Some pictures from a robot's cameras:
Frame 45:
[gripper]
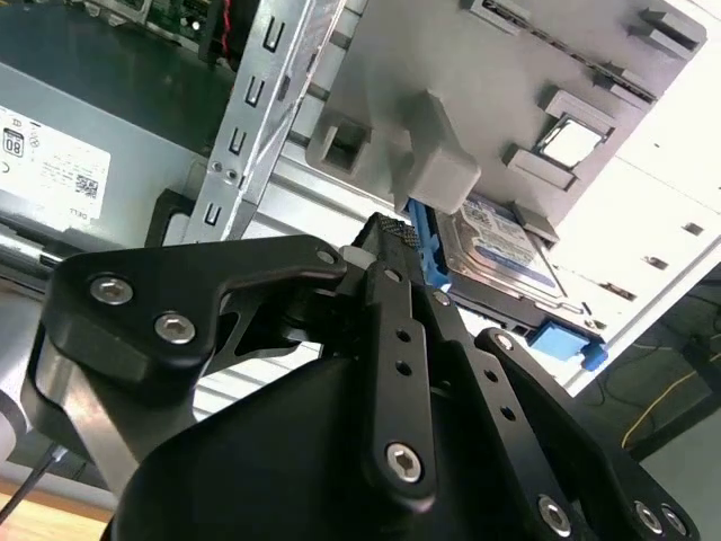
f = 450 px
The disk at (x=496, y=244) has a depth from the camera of 28.8 centimeters.
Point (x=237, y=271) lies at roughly 9.2 centimeters from the camera.
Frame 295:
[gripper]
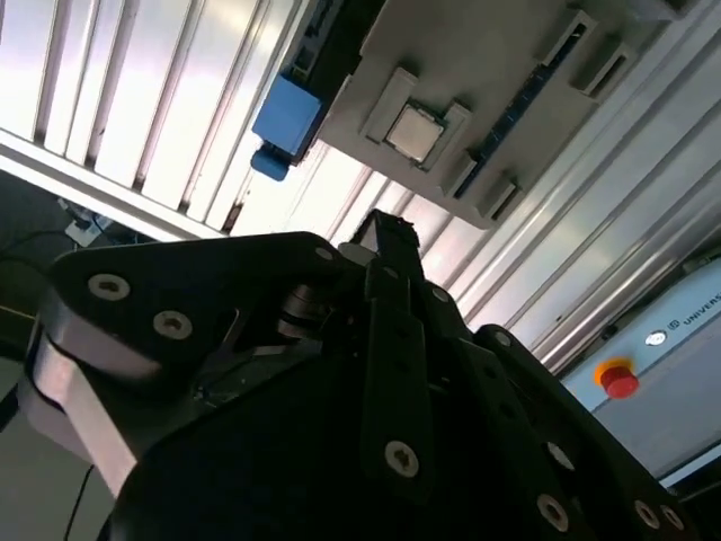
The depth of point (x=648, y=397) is 43.7 centimeters.
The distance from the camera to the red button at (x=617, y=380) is 39.6 centimeters.
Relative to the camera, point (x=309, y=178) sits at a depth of 36.6 centimeters.
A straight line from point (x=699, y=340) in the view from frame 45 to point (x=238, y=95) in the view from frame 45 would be 176.3 centimeters long.
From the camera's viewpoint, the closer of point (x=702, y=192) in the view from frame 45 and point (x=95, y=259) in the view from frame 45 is point (x=95, y=259) in the view from frame 45.
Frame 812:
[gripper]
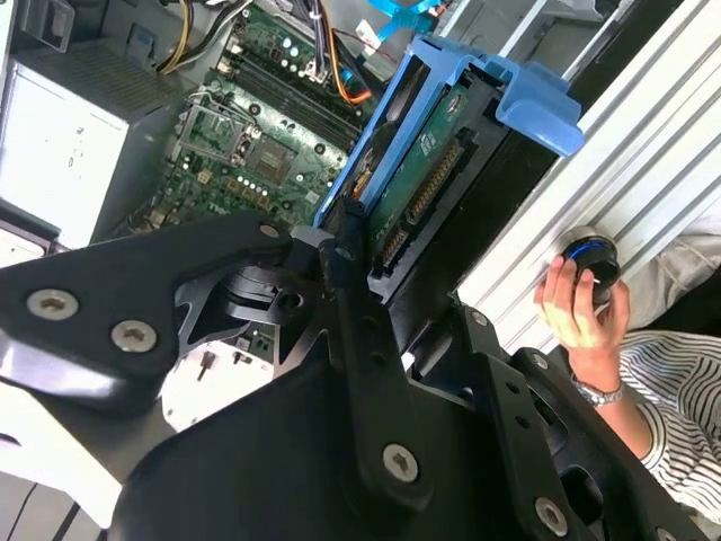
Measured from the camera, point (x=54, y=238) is 36.3 centimeters away.
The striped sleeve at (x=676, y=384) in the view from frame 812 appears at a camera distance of 77.6 centimeters.
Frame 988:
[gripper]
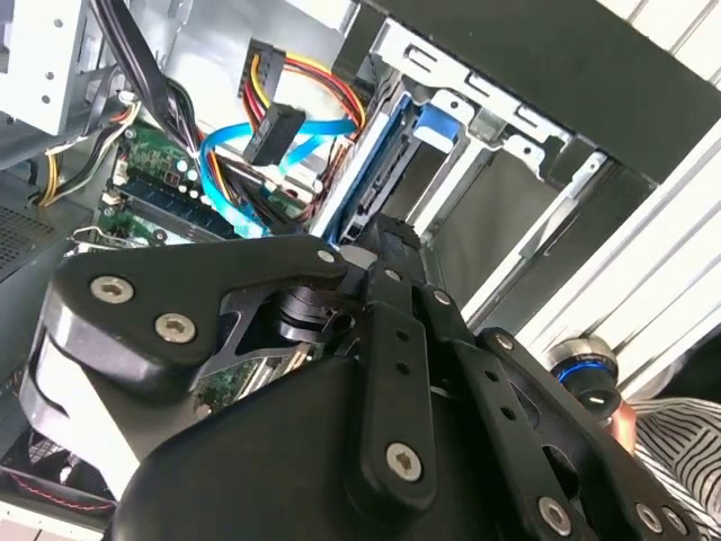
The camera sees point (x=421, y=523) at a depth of 6.4 centimeters.
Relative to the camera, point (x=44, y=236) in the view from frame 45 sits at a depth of 22.6 centimeters.
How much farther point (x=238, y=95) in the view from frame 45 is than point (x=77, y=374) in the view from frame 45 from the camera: 10.4 centimeters.
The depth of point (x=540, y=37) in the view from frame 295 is 30.0 centimeters.
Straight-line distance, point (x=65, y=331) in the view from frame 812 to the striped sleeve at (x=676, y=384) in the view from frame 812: 95.2 centimeters.
